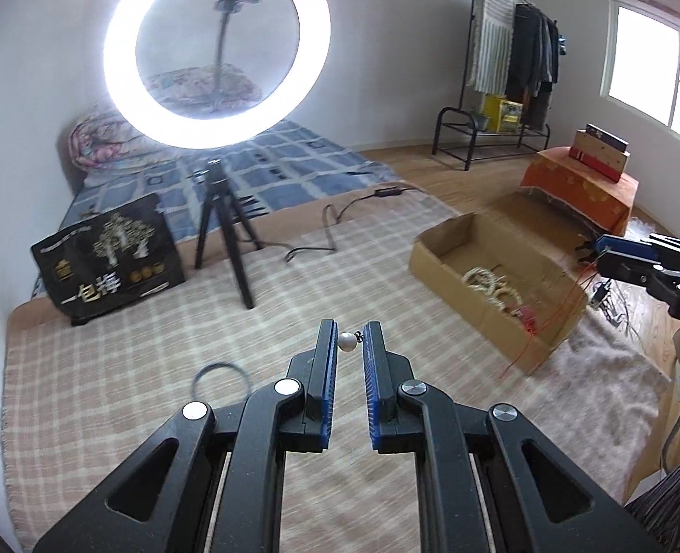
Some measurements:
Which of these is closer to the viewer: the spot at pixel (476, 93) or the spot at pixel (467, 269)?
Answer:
the spot at pixel (467, 269)
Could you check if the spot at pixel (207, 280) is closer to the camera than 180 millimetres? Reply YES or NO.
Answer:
NO
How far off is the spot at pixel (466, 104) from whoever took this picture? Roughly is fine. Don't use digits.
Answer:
one thousand eight hundred eighty-three millimetres
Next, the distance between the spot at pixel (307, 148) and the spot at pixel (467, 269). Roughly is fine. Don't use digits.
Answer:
seven hundred fifty-seven millimetres
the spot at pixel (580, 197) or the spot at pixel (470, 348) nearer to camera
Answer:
the spot at pixel (470, 348)
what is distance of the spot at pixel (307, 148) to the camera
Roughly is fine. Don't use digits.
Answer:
nine hundred eighty-one millimetres
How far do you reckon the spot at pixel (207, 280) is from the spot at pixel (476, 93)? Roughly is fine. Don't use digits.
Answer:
two thousand three hundred forty-one millimetres
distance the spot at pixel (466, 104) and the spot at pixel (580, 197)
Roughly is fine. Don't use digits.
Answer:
one thousand two hundred one millimetres
